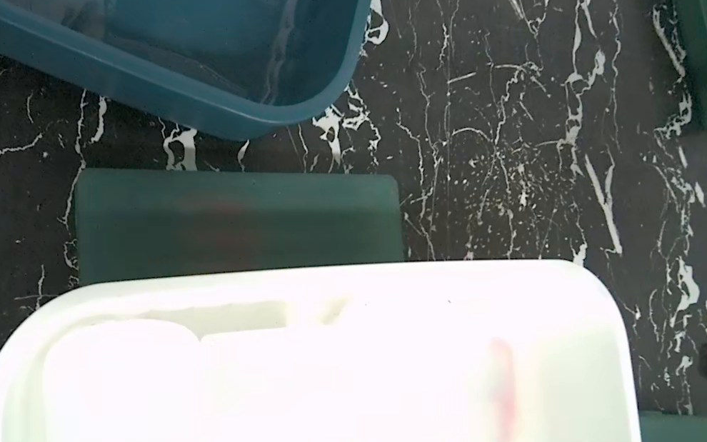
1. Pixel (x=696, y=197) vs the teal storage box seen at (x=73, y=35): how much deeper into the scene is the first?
Around 13.1 in.
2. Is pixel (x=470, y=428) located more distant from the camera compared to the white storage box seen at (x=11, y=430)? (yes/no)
Yes.
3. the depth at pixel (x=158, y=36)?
Around 11.2 in.
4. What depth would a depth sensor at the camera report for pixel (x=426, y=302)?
Around 12.0 in.
